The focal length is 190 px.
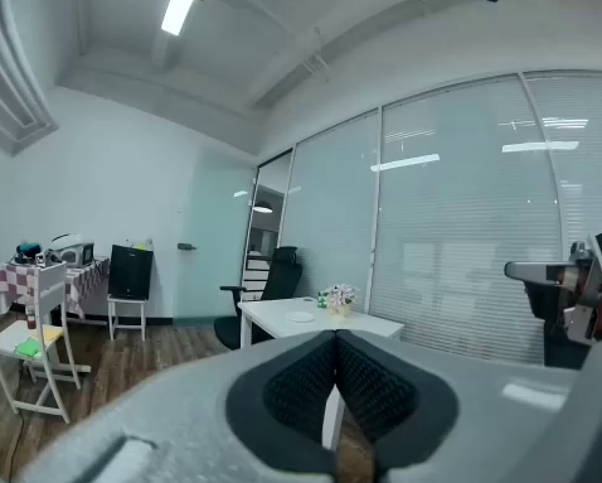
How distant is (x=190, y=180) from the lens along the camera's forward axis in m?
2.340

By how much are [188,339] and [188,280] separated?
73.7 cm

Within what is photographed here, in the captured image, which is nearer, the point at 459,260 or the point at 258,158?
the point at 459,260

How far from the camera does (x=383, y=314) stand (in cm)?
111.1

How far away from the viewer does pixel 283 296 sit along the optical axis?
1.610 meters

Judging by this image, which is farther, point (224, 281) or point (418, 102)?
point (224, 281)

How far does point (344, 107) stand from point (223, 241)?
224.7cm

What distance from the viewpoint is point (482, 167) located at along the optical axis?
740 millimetres

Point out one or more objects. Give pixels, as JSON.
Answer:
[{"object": "table", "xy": [348, 325]}]

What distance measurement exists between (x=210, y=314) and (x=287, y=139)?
257.6cm

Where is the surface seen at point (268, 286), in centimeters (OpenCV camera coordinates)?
(-31.9, 44.1, 185.2)

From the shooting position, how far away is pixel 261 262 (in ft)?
10.062

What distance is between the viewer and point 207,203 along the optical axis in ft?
8.189

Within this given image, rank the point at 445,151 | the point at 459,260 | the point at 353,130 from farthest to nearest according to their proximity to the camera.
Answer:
the point at 353,130 > the point at 445,151 > the point at 459,260

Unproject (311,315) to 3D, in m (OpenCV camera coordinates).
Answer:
(0.053, 0.422, 1.038)

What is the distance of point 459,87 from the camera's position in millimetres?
831

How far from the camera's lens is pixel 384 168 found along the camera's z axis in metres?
1.252

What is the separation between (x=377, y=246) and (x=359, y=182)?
1.800ft
